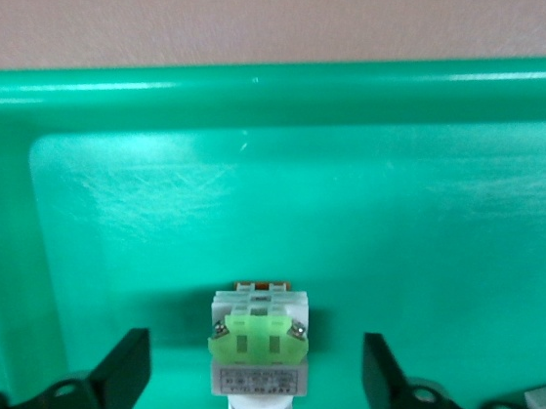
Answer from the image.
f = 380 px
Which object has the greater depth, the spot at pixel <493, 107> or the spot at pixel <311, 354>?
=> the spot at pixel <311, 354>
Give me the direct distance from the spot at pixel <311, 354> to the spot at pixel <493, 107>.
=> about 128 mm
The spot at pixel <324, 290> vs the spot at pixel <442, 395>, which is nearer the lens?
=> the spot at pixel <442, 395>
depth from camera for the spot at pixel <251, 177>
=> about 155 mm
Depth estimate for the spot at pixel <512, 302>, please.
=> about 167 mm
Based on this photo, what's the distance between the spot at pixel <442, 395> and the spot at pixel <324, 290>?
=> about 69 mm
